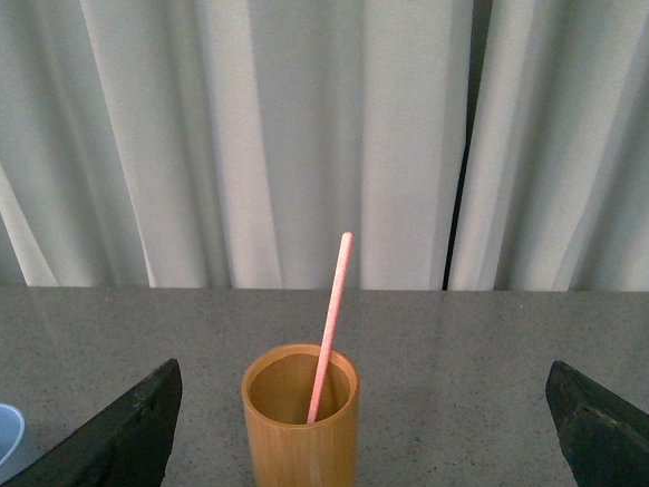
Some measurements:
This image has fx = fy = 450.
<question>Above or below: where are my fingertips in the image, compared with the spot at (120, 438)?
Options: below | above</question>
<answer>above</answer>
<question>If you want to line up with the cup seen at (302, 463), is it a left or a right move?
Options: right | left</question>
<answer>left</answer>
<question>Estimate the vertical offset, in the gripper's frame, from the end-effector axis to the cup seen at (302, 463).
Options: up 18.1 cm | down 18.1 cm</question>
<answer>down 18.1 cm</answer>
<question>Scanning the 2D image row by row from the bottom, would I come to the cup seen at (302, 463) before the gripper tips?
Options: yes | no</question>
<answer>yes</answer>
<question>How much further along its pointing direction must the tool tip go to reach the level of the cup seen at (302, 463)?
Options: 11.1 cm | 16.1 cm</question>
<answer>11.1 cm</answer>
